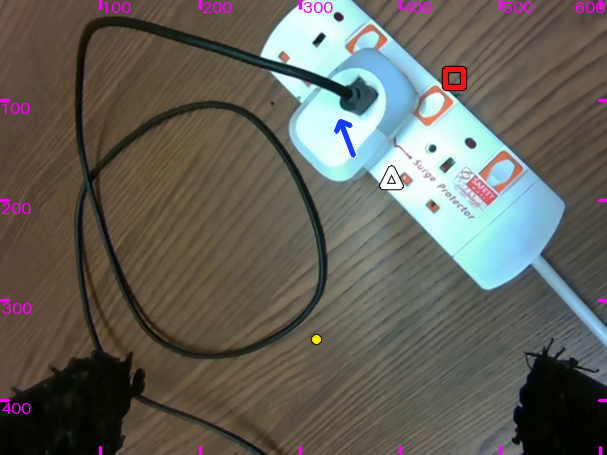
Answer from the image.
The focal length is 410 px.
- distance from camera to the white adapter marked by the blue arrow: 21.6cm
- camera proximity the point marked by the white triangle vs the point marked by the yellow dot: the point marked by the white triangle
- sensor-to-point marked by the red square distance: 24.6cm
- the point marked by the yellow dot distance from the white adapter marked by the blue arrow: 16.2cm
